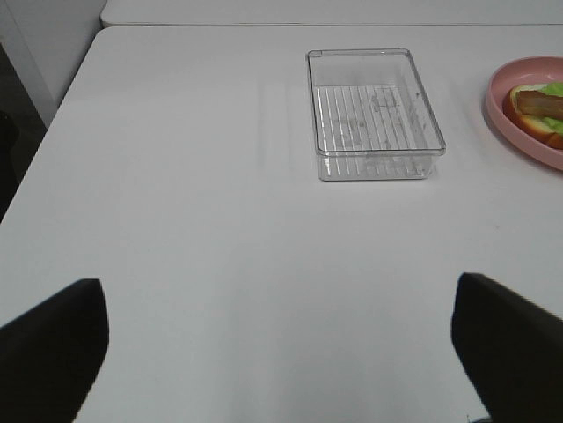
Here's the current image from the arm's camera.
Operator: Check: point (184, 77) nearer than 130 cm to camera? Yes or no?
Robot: yes
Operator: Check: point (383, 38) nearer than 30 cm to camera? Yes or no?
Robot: no
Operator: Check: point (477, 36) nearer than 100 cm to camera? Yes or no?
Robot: yes
